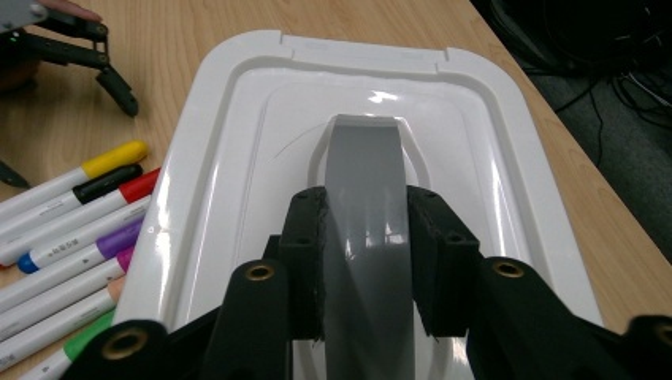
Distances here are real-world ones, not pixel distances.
The straight-line distance between pixel (644,121) and pixel (49,342) is 192.0 cm.
Comparing pixel (595,170) and pixel (630,186), the more distant object is pixel (630,186).
Along the camera's viewing axis, pixel (390,91) is 23.1 cm out.
Seen from the camera, pixel (49,342) lies at a depth of 20.7 cm.
Along the camera's viewing axis, pixel (57,56) is 25.6 cm out.
